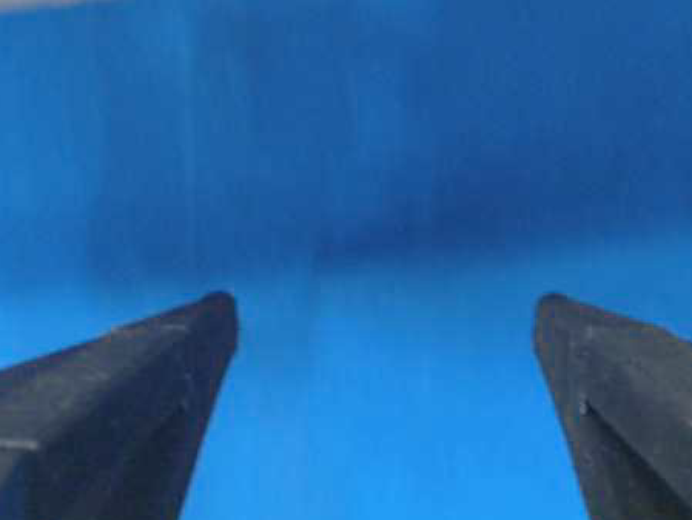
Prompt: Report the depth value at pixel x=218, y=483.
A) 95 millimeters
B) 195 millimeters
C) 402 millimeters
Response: B) 195 millimeters

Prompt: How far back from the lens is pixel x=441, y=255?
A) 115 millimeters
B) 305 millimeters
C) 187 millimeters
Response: C) 187 millimeters

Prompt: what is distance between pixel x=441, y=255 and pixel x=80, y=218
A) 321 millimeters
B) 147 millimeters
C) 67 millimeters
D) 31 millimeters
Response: C) 67 millimeters

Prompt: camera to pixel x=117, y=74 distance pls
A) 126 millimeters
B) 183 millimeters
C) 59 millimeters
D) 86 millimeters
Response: B) 183 millimeters

